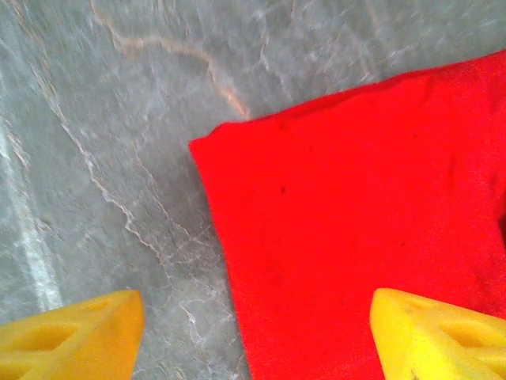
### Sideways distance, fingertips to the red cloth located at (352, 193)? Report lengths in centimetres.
Right by 5.8 cm.

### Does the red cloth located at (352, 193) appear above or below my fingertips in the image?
Above.

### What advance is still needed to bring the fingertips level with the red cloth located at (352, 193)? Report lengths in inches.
Roughly 3.9 in.

